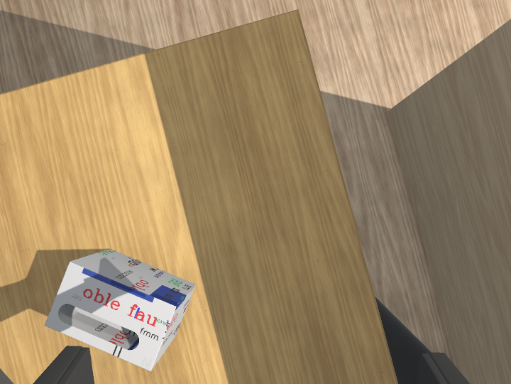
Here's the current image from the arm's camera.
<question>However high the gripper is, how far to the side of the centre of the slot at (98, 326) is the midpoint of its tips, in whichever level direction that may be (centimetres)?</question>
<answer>11.9</answer>
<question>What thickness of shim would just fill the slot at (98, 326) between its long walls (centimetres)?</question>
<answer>1.3</answer>
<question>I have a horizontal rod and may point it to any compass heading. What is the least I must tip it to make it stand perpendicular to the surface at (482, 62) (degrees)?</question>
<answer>0</answer>
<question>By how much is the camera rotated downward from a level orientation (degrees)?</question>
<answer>87</answer>
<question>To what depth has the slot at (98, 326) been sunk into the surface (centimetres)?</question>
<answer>2.0</answer>
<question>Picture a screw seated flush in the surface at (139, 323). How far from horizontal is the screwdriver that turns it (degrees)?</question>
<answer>90</answer>
